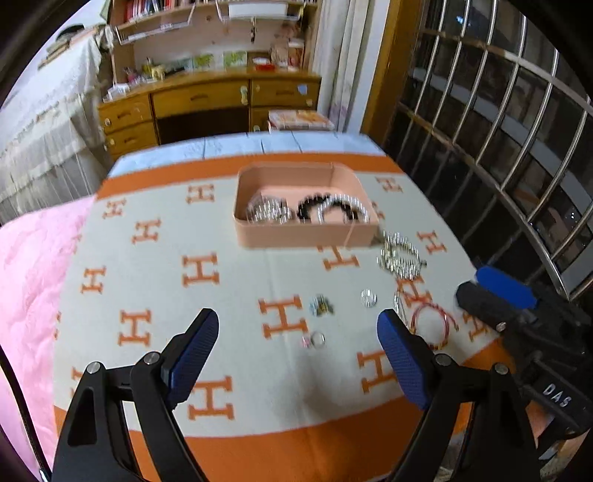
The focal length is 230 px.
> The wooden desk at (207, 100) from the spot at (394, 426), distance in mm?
approximately 1249 mm
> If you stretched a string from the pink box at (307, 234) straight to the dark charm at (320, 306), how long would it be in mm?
approximately 86 mm
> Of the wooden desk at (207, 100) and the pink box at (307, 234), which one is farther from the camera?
the wooden desk
